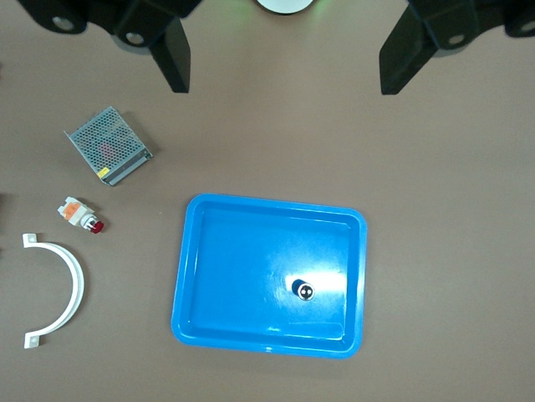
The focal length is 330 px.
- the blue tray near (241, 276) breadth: 336 mm
